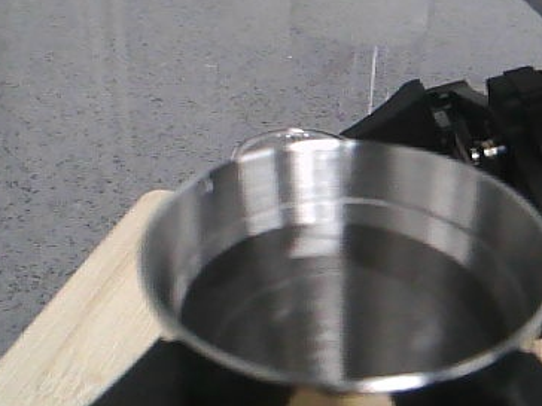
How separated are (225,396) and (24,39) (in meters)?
0.51

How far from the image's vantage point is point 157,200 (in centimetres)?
34.0

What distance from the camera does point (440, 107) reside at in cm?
29.1

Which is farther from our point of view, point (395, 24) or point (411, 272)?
point (395, 24)

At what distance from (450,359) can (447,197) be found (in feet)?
0.07

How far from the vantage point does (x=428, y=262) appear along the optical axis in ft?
0.35

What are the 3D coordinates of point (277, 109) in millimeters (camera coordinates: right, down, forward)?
(4, -59, 464)

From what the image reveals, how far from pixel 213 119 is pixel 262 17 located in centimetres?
18.9

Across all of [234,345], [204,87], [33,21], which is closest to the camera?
[234,345]

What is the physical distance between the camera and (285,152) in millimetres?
107

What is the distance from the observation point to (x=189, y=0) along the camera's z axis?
62.9cm

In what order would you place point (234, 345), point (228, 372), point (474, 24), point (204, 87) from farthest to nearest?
1. point (474, 24)
2. point (204, 87)
3. point (234, 345)
4. point (228, 372)

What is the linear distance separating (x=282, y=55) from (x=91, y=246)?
249 millimetres

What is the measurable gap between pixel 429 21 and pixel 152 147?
30.8cm

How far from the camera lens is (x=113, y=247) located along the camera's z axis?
0.31m

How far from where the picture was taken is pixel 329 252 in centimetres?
11.1

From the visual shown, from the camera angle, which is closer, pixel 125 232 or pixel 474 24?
pixel 125 232

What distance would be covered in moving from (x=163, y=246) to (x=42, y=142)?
0.34 m

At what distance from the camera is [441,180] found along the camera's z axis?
10.2 centimetres

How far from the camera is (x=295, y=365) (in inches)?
4.41

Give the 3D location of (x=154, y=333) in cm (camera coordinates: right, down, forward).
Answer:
(-4.1, 4.6, 27.1)

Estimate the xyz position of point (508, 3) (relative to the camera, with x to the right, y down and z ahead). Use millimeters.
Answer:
(223, -187, 663)

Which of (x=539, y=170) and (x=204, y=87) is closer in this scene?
(x=539, y=170)
